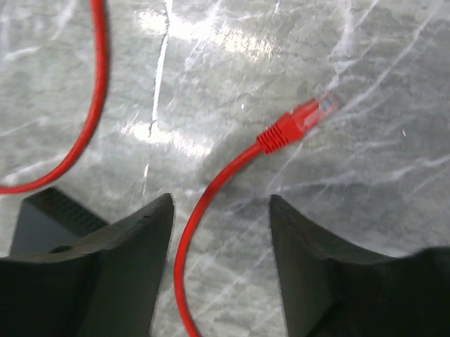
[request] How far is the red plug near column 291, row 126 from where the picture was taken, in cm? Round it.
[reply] 14 cm
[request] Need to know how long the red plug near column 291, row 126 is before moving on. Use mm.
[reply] 45 mm
